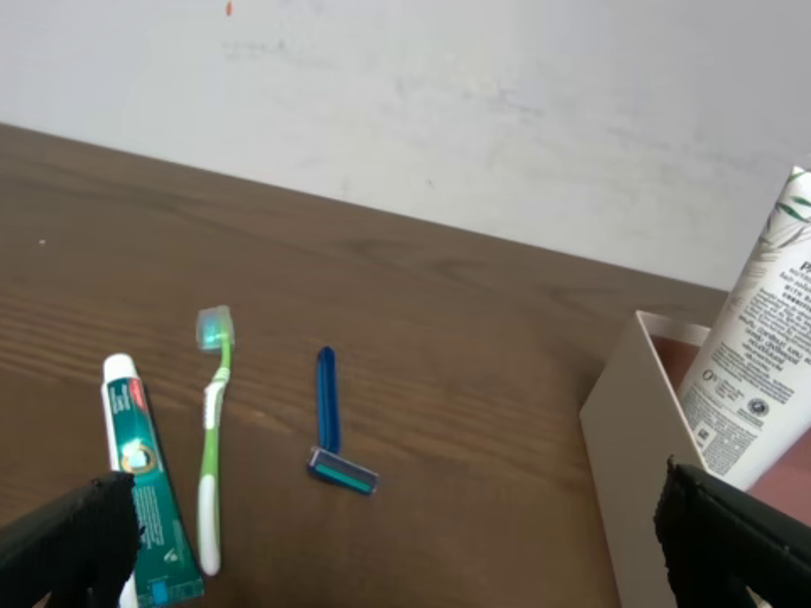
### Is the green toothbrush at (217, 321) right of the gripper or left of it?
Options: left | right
left

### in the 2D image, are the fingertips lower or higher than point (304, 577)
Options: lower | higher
higher

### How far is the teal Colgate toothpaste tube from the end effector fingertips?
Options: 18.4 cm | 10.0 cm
18.4 cm

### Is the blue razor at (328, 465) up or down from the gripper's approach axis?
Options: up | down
down

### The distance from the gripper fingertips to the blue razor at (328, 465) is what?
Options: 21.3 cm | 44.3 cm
21.3 cm

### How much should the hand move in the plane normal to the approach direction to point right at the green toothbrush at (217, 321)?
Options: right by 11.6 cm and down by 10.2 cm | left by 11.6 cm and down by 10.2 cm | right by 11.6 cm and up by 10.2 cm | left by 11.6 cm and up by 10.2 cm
left by 11.6 cm and down by 10.2 cm

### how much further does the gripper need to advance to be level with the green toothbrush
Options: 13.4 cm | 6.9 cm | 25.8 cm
25.8 cm

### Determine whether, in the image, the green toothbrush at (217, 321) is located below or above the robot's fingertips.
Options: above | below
above

